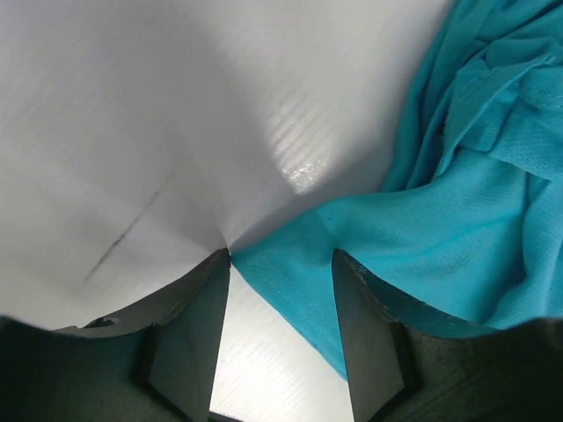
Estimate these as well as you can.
Which has the lower depth value, the surface at x=246, y=331 or the surface at x=369, y=199? the surface at x=369, y=199
What's the distance to the teal hem at pixel x=299, y=281 from the camera position (m)? No need to be exact. 0.16 m
Depth reading at the surface at x=379, y=92 (m)? No need to be exact. 0.14 m
Need the closer of the surface at x=18, y=175 and the surface at x=317, y=404 to the camera. the surface at x=18, y=175
